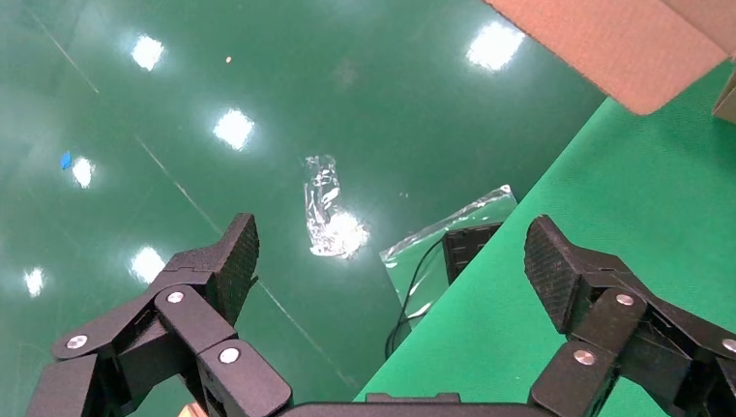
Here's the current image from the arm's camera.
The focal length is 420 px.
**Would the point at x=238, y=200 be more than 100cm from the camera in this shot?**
nope

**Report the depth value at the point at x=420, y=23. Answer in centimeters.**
34.5cm

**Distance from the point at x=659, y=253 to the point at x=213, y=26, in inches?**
18.8in

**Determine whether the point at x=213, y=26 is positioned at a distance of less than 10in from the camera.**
nope

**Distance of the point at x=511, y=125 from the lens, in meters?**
0.297m

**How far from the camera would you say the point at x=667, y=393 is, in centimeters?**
10.1cm

